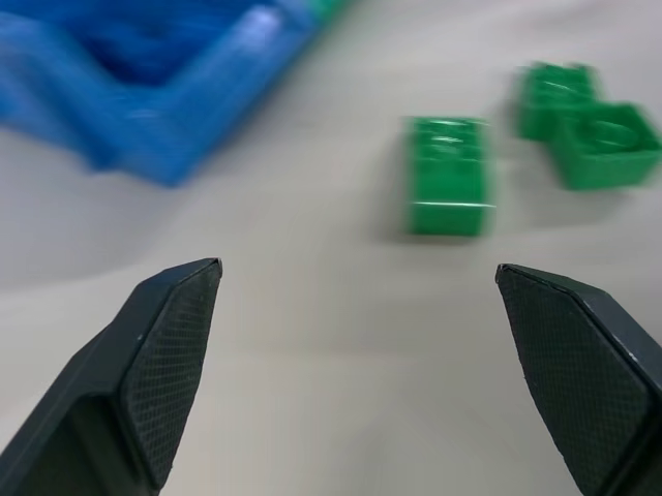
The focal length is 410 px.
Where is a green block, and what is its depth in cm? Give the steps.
Location: (449, 206)
Edges: (410, 177), (484, 176)
Apparent size = sqrt((484 - 410)**2 + (177 - 176)**2) = 74 px
Actual size ~ 2.9 cm
Depth = focal length * actual size / apparent size = 410 * 2.9 / 74 = 16.1 cm
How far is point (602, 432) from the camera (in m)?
0.064
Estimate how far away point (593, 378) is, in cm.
6.7
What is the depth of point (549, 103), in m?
0.185
